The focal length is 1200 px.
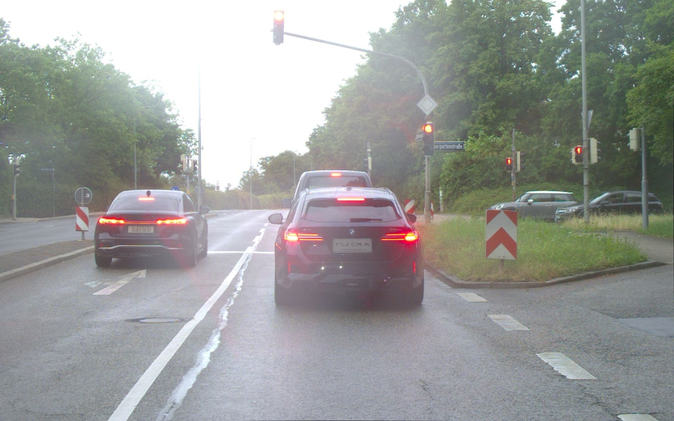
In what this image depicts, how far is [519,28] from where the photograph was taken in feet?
230

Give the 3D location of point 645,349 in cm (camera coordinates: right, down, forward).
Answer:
(299, 137, 1156)

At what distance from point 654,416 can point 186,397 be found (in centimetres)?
331

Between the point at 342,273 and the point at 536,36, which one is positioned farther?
the point at 536,36

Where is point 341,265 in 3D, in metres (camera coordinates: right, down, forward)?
(0.08, 0.71, 14.44)

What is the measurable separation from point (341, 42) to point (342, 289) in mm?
16618

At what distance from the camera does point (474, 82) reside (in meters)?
69.6

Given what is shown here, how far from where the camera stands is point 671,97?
101ft

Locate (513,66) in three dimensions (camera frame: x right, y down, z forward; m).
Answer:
(10.67, -8.29, 72.00)

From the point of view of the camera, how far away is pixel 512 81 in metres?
67.6

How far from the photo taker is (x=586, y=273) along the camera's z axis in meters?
19.2

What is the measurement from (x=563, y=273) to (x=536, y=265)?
16.9 inches

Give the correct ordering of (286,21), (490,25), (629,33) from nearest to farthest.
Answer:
(286,21)
(629,33)
(490,25)

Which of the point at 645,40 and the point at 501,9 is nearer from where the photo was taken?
the point at 645,40

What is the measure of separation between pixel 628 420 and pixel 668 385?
167 cm

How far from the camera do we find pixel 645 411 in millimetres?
8368

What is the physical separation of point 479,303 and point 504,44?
180ft

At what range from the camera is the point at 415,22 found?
79.6 m

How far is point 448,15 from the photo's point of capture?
73444 millimetres

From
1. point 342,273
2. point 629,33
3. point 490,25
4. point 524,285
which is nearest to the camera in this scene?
point 342,273

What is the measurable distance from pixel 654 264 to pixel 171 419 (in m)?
14.9

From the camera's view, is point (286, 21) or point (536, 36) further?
point (536, 36)

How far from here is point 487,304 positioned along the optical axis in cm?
1554
